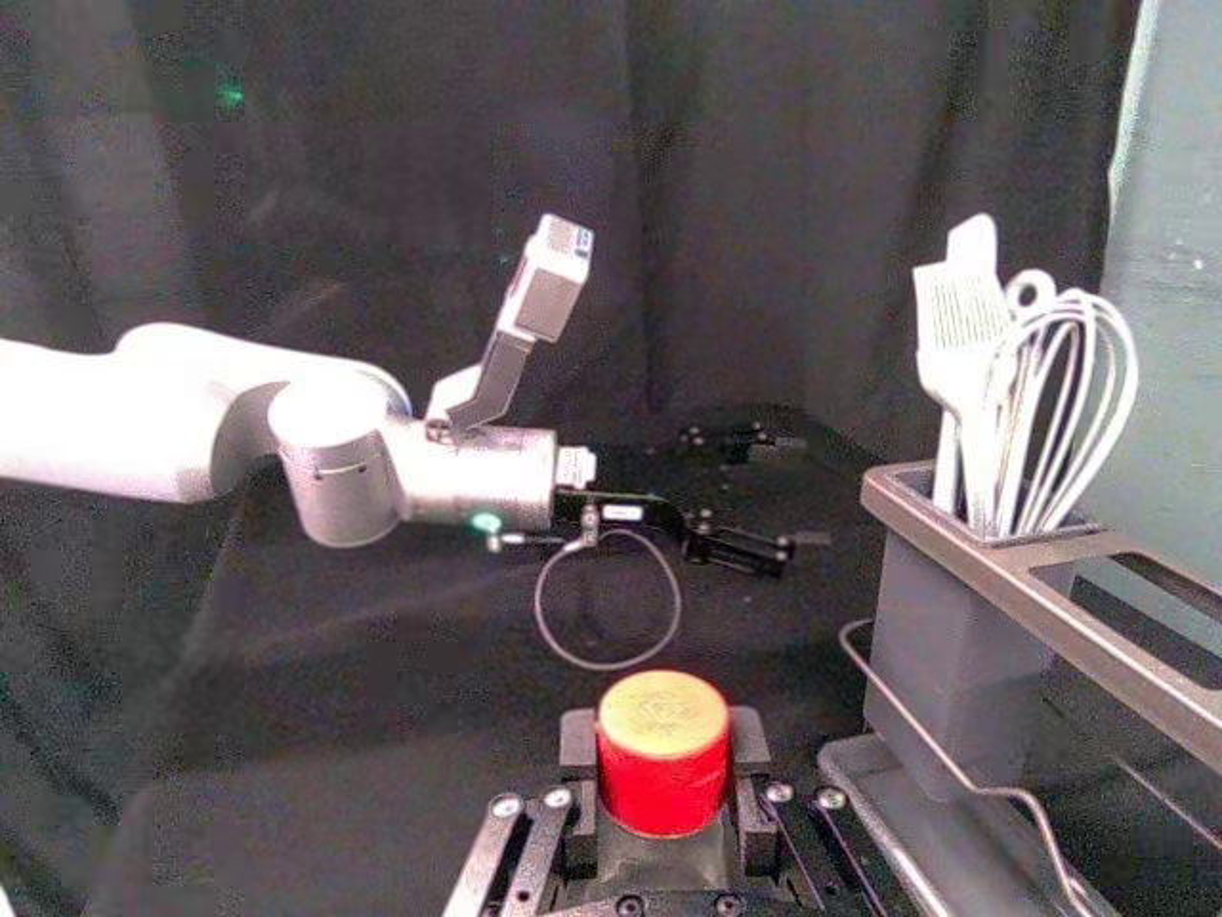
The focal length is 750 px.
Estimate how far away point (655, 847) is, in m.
0.132
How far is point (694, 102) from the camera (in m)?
0.728
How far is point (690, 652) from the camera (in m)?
0.462
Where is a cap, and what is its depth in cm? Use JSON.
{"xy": [663, 774], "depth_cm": 12.8}
